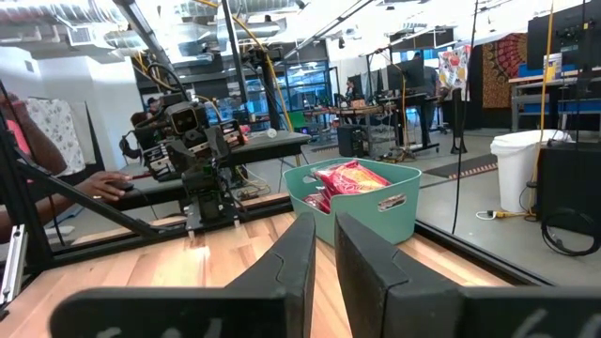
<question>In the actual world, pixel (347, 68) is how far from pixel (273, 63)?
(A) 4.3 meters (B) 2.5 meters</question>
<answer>A</answer>
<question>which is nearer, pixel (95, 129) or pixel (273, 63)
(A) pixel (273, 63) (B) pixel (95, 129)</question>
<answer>A</answer>
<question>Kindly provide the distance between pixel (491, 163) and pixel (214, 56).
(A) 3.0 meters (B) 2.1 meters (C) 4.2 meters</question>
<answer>C</answer>
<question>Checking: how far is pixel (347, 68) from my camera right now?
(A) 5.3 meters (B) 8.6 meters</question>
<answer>A</answer>
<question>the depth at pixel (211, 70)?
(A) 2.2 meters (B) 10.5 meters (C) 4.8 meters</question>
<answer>C</answer>
